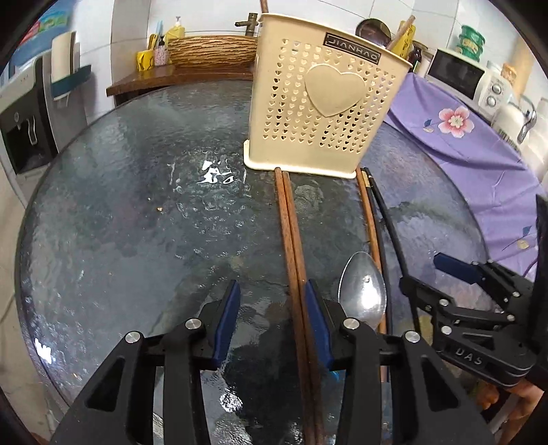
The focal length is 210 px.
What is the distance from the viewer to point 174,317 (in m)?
0.11

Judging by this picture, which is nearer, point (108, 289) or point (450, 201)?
point (108, 289)

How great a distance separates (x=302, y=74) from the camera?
13.3 centimetres

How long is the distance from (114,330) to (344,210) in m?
0.22

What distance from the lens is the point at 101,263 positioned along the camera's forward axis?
0.391 ft

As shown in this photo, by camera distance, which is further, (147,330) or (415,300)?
(415,300)

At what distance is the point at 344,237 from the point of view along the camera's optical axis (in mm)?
176

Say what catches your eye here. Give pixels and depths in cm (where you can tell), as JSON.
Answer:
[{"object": "metal spoon", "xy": [363, 291], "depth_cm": 12.4}, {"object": "round glass table", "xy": [113, 212]}, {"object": "cream caddy", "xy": [325, 103], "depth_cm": 15.6}, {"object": "wooden shelf", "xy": [164, 77], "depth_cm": 50.1}, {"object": "woven basket", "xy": [212, 51]}, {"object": "microwave", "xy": [466, 77]}]

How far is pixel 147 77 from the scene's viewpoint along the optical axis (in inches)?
19.53

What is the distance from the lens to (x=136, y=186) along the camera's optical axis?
0.17 meters

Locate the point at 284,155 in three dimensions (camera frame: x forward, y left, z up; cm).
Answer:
(20.5, -1.2, 7.6)

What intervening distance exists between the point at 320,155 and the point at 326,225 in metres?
0.08

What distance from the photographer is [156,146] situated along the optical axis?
0.22 meters

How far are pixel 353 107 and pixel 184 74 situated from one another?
0.66 meters

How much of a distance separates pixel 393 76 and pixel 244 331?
0.24 m

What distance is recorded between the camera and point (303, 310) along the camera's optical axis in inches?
5.04

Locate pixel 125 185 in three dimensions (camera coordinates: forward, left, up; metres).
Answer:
(0.170, 0.149, 0.046)
